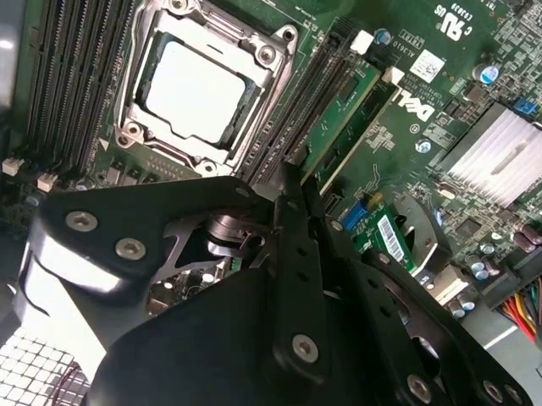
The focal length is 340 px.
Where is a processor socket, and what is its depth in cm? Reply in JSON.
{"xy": [206, 76], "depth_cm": 16.7}
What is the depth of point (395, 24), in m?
0.156
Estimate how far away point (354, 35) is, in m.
0.157
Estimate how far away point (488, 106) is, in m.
0.172
